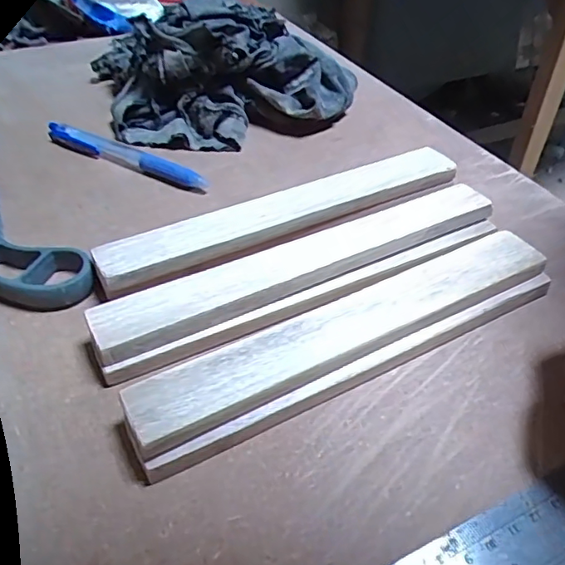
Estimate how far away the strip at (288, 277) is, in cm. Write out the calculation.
Edges: (92, 341), (483, 195)
Physical span across the line of sight ≈ 20.0 cm
Span in pixels = √((483 - 92)² + (341 - 195)²) = 417 px
Focal length ≈ 550 px
Distance = focal length · physical span / span in pixels = 550 · 20.0 / 417 = 26.4 cm
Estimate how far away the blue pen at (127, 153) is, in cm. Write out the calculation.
Edges: (48, 129), (207, 185)
Physical span across the line of sight ≈ 10.8 cm
Span in pixels = √((207 - 48)² + (185 - 129)²) = 169 px
Distance = focal length · physical span / span in pixels = 550 · 10.8 / 169 = 35.1 cm
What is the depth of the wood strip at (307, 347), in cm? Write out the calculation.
Edges: (129, 428), (522, 240)
Physical span across the line of sight ≈ 18.4 cm
Span in pixels = √((522 - 129)² + (428 - 240)²) = 436 px
Distance = focal length · physical span / span in pixels = 550 · 18.4 / 436 = 23.2 cm
